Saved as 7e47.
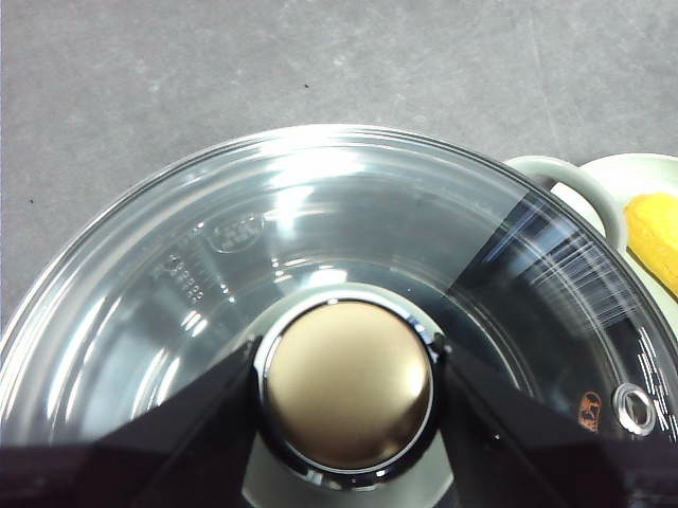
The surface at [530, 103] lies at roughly 40.8 cm from the camera.
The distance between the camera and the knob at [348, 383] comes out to 10.4 cm.
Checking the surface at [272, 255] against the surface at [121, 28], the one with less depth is the surface at [272, 255].
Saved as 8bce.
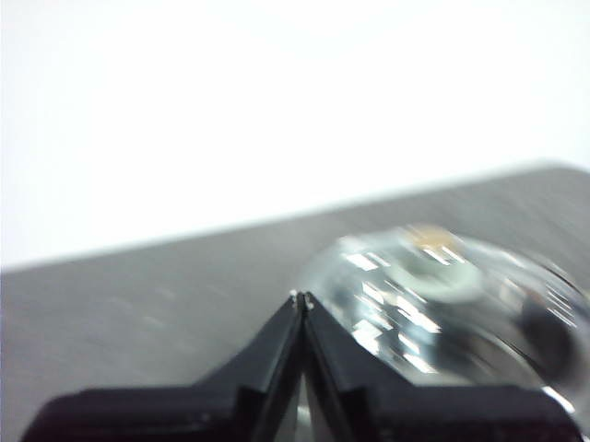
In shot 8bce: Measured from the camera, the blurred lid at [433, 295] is 31.3 cm away.
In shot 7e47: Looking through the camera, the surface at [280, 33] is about 43.0 cm away.
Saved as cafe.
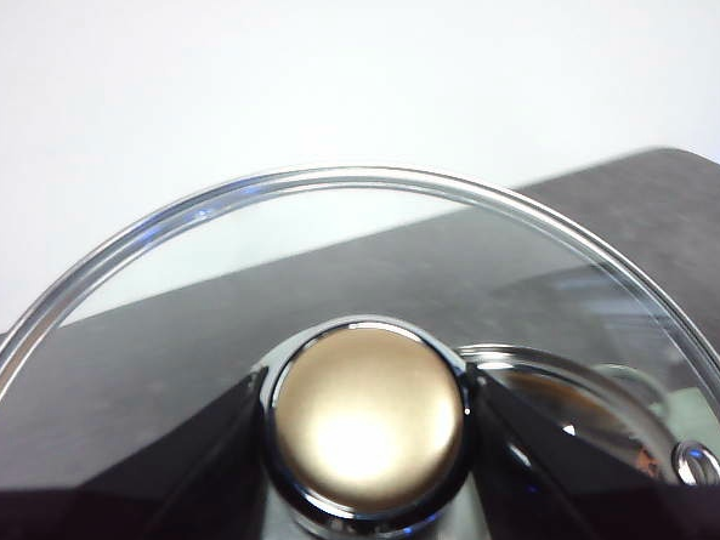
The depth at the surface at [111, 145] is 68.1 cm.
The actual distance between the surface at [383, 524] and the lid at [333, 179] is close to 12.2 cm.
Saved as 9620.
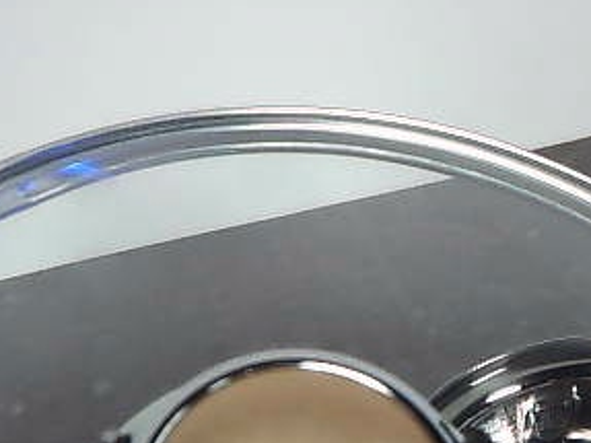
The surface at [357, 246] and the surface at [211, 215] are 14.7 cm apart.
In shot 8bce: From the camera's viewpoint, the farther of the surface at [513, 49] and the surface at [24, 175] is the surface at [513, 49].
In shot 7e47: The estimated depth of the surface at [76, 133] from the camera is 37.4 cm.
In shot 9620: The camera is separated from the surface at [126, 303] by 80.9 cm.
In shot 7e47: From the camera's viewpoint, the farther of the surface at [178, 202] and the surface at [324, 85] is the surface at [324, 85].
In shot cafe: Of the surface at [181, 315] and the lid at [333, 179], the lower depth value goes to the lid at [333, 179].
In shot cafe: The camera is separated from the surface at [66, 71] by 62.6 cm.
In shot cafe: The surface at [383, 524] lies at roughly 9.3 cm from the camera.
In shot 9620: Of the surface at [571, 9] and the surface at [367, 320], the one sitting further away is the surface at [571, 9].
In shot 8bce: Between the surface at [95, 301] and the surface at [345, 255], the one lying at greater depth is the surface at [95, 301].
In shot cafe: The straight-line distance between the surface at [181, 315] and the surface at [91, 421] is 18.8 cm.
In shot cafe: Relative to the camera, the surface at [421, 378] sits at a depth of 10.5 cm.
